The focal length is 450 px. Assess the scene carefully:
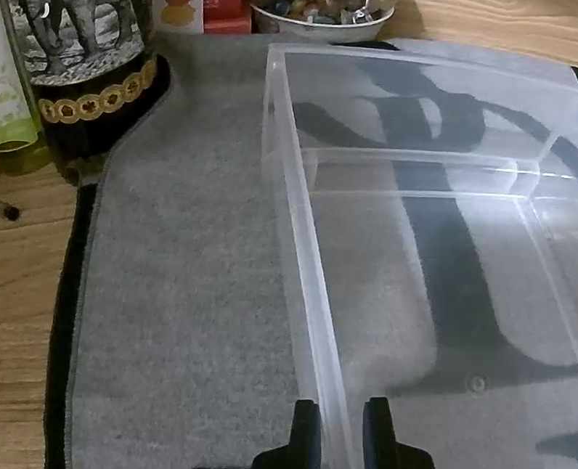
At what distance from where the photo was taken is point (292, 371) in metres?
0.170

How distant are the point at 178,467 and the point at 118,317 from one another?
0.225ft

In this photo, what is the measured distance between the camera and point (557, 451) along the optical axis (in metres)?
0.151

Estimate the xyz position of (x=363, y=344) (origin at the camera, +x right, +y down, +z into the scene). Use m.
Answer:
(0.031, 0.045, 0.178)

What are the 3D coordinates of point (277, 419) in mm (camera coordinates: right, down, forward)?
(-5, 70, 158)

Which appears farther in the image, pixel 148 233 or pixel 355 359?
pixel 148 233

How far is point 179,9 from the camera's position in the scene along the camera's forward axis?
0.240m

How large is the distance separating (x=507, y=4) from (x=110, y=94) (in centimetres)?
36.8

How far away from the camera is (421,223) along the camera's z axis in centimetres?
21.8

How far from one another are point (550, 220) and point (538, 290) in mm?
48

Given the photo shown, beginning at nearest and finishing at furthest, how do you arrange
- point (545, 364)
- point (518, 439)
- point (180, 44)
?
point (518, 439) < point (545, 364) < point (180, 44)

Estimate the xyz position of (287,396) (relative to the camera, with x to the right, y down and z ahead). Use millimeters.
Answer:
(-1, 62, 164)

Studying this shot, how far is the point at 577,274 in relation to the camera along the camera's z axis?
0.197m

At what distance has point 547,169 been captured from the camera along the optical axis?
8.72 inches

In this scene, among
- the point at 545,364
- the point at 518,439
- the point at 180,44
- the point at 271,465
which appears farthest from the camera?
the point at 180,44

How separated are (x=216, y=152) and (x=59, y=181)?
98 millimetres

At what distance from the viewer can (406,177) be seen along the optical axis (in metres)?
0.229

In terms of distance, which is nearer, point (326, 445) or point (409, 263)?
point (326, 445)

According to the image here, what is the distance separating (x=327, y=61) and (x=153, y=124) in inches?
3.81

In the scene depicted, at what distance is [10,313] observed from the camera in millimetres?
189

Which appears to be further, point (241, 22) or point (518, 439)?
point (241, 22)

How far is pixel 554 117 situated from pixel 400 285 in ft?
0.403

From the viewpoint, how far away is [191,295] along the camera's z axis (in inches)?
7.39
